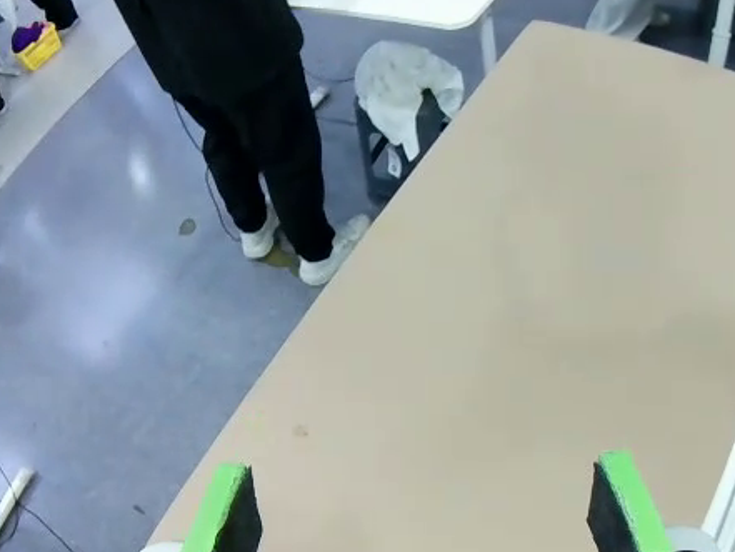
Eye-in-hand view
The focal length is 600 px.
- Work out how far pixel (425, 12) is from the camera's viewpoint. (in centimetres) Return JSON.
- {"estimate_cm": 127.2}
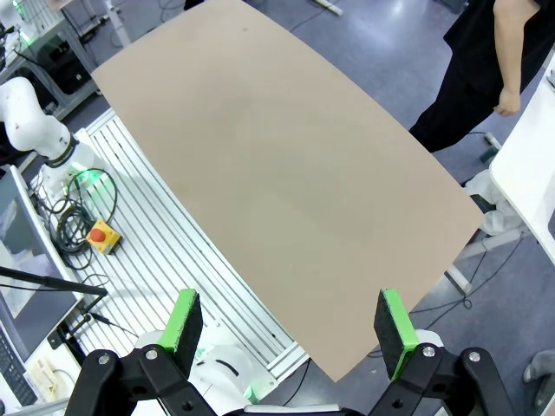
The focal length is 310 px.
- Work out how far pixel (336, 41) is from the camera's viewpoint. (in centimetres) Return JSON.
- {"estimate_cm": 205.9}
